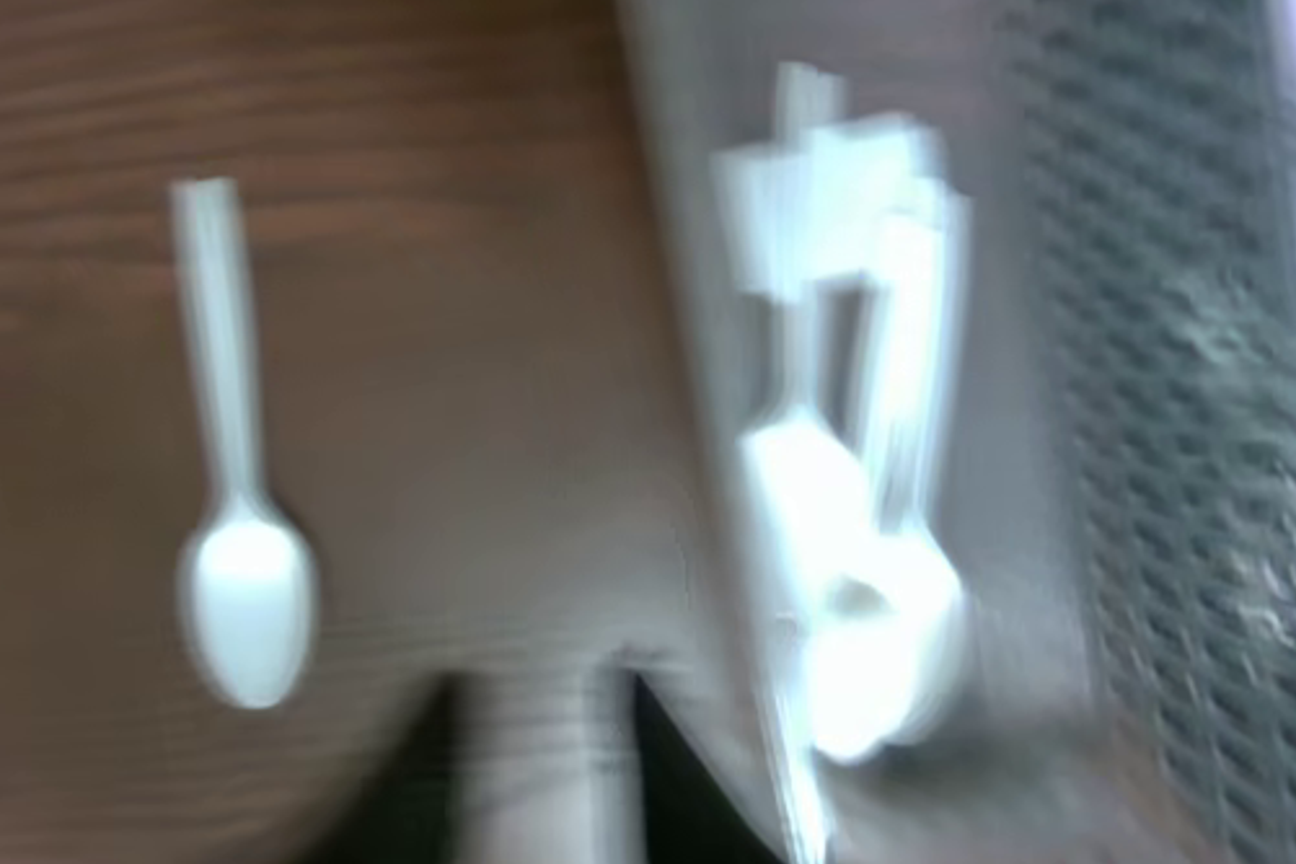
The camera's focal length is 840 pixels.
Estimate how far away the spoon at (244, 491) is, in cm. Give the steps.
Real size ≈ 16.0 cm
Opposite edges: (239, 223), (249, 706)
Size in the image = sqrt((249 - 239)^2 + (706 - 223)^2) = 483 px
Depth = focal length * real size / size in the image = 840 * 16.0 / 483 = 27.8 cm
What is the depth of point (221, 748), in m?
0.29
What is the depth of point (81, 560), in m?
0.28
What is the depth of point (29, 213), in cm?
27.2
